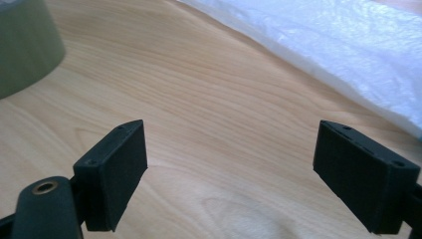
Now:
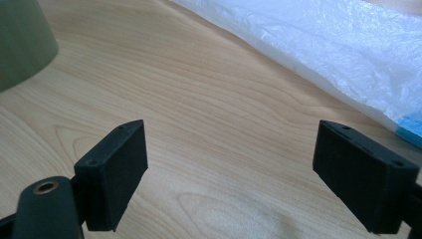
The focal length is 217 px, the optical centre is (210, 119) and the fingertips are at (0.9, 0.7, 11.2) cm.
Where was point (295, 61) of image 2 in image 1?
[314, 65]
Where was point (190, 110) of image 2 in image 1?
[209, 113]
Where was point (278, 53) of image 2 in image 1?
[295, 56]
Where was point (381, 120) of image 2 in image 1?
[405, 127]
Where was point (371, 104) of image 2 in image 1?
[395, 110]
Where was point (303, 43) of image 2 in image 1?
[321, 46]
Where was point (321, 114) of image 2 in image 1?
[342, 118]
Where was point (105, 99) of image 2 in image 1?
[124, 102]
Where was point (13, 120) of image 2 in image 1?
[34, 123]
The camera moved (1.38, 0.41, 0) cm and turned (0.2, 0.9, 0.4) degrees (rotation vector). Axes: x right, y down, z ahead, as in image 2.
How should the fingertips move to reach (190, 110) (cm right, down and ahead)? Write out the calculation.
In image 1: (209, 113)
Lens distortion: small
Without the rotation = (209, 113) rotated by (-0.2, -0.9, -0.4) degrees = (206, 114)
Parallax in x = 206 - 190 = 16 px
Pixels from centre = 206 - 210 = -4 px
Depth = (focal length * move right - pixels from centre * move ahead) / parallax = (217 * 1.38 - (-4) * 0) / 16 = (299.46 - 0) / 16 = 299.46 / 16 = 18.7 cm
Right of the camera = (x - centre x) * depth / focal length = (190 - 210) * 18.7 / 217 = -1.7 cm
Down from the camera = (y - centre y) * depth / focal length = (110 - 119) * 18.7 / 217 = -0.8 cm
From the fingertips = (right, down, depth) - fingertips = (-1.7, -0.8, 18.7) - (0.9, 0.7, 11.2) = (-2.6, -1.5, 7.5) cm
Between the fingers? no
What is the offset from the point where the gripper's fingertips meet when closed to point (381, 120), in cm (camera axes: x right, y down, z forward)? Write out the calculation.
In image 1: (405, 127)
Lens distortion: small
Without the rotation = (405, 127) rotated by (-0.2, -0.9, -0.4) degrees = (399, 126)
Parallax in x = 399 - 381 = 18 px
Pixels from centre = 399 - 210 = 189 px
Depth = (focal length * move right - pixels from centre * move ahead) / parallax = (217 * 1.38 - 189 * 0) / 18 = (299.46 - 0) / 18 = 299.46 / 18 = 16.6 cm
Right of the camera = (x - centre x) * depth / focal length = (381 - 210) * 16.6 / 217 = 13.1 cm
Down from the camera = (y - centre y) * depth / focal length = (120 - 119) * 16.6 / 217 = 0.1 cm
From the fingertips = (right, down, depth) - fingertips = (13.1, 0.1, 16.6) - (0.9, 0.7, 11.2) = (12.2, -0.6, 5.4) cm
Between the fingers? no
